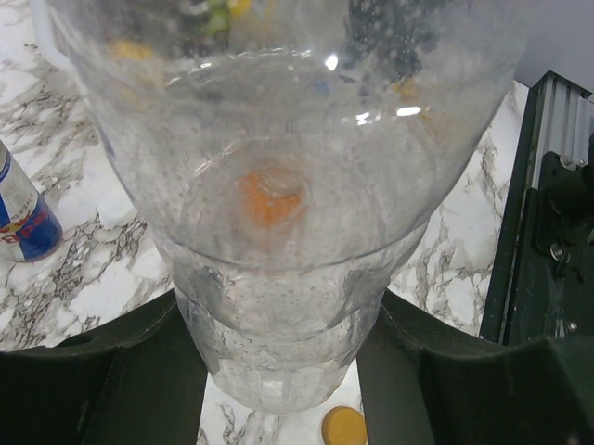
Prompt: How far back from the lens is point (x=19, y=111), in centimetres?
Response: 39

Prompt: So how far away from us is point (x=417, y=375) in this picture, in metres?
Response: 0.06

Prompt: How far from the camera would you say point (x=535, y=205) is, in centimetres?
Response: 52

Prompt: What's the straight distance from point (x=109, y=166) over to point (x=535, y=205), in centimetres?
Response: 57

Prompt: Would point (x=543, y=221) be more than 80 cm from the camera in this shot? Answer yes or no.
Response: no

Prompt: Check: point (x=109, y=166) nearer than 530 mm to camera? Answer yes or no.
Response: yes

